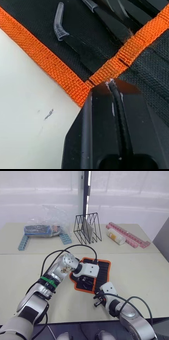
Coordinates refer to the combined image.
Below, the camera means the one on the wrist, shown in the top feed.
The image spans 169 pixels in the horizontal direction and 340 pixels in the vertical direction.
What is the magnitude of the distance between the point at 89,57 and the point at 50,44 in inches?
0.96

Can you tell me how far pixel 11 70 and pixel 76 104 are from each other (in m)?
0.041

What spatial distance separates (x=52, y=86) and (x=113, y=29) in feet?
0.148

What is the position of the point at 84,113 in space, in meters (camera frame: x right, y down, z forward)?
(0.000, 0.009, 0.072)

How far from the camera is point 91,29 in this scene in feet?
0.408

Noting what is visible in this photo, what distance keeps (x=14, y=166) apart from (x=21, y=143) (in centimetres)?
1.1

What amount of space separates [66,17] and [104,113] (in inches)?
3.20

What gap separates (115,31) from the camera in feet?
0.389

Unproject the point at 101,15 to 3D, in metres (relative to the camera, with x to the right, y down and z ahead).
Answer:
(0.009, -0.040, 0.125)

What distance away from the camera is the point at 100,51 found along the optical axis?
117 mm

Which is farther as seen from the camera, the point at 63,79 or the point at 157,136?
the point at 63,79

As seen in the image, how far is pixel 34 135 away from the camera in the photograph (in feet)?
0.356

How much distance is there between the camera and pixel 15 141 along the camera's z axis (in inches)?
4.26

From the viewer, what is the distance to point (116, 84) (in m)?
0.086

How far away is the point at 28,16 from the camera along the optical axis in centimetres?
13.4

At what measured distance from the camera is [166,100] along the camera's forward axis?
9.8 cm

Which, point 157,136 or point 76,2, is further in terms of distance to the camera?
point 76,2

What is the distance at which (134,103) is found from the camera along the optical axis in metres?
0.072

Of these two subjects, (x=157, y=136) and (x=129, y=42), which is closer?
(x=157, y=136)

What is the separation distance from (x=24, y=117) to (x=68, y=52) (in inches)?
1.61

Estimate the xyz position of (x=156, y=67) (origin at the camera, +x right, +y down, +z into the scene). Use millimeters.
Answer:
(35, -8, 107)
